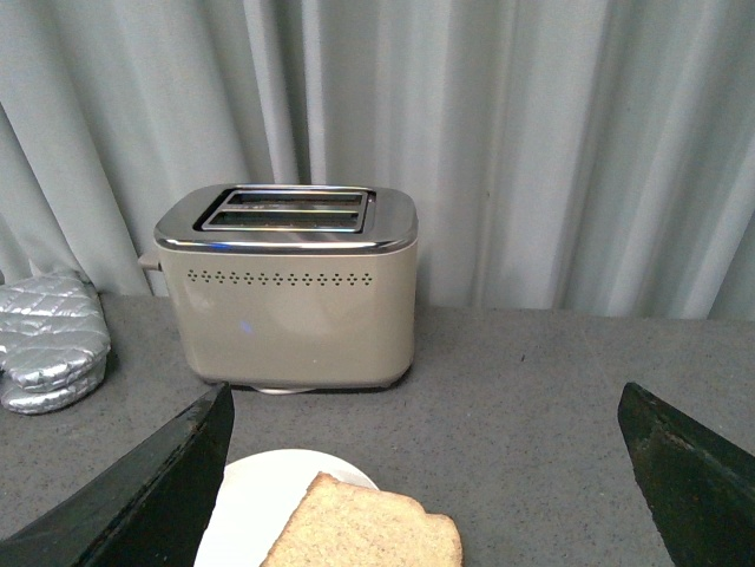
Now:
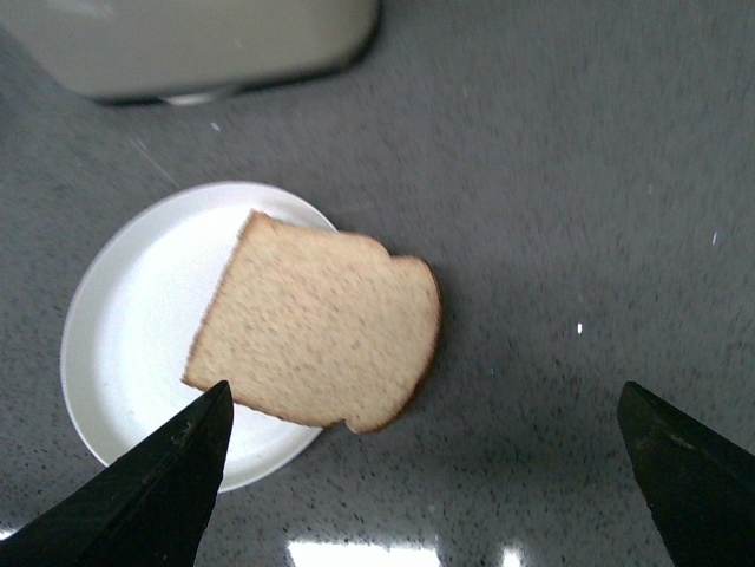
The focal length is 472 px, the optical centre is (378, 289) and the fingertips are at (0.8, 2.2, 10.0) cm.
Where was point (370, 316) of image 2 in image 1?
[409, 557]
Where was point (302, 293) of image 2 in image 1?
[356, 536]
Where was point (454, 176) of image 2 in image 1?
[464, 469]
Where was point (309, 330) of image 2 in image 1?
[360, 564]
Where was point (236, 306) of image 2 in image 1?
[299, 543]
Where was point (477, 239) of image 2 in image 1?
[482, 516]
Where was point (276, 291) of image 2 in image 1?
[334, 532]
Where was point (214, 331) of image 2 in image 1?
[277, 562]
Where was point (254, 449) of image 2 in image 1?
out of view
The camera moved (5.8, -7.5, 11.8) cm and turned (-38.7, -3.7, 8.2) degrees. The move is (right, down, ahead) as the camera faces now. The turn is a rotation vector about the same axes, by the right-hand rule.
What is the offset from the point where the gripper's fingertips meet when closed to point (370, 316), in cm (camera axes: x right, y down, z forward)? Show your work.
Same point in image 1: (409, 557)
Lens distortion: small
Without the rotation = (409, 557) rotated by (38.7, 3.7, -8.2) degrees = (447, 206)
Disparity in y = 206 − 316 = -110 px
Pixels from centre = 206 − 289 = -83 px
Depth = (focal length × move down − pixels from centre × move ahead) / disparity = (472 × (-7.5) − (-83) × 11.8) / (-110) = (-3540 − (-979.4)) / (-110) = -2560.6 / (-110) = 23.3 cm
Right of the camera = (x − centre x) × depth / focal length = (370 − 378) × 23.3 / 472 = -0.4 cm
Down from the camera = (y − centre y) × depth / focal length = (316 − 289) × 23.3 / 472 = 1.3 cm
From the fingertips = (right, down, depth) − fingertips = (-0.4, 1.3, 23.3) − (0.8, 2.2, 10.0) = (-1.2, -0.9, 13.3) cm
Between the fingers? no
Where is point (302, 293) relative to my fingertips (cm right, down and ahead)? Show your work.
Same point in image 1: (356, 536)
Lens distortion: small
Without the rotation = (356, 536) rotated by (38.7, 3.7, -8.2) degrees = (398, 196)
Disparity in y = 196 − 293 = -97 px
Pixels from centre = 196 − 289 = -93 px
Depth = (focal length × move down − pixels from centre × move ahead) / disparity = (472 × (-7.5) − (-93) × 11.8) / (-97) = (-3540 − (-1097.4)) / (-97) = -2442.6 / (-97) = 25.2 cm
Right of the camera = (x − centre x) × depth / focal length = (302 − 378) × 25.2 / 472 = -4.1 cm
Down from the camera = (y − centre y) × depth / focal length = (293 − 289) × 25.2 / 472 = 0.2 cm
From the fingertips = (right, down, depth) − fingertips = (-4.1, 0.2, 25.2) − (0.8, 2.2, 10.0) = (-4.9, -2.0, 15.2) cm
Between the fingers? no
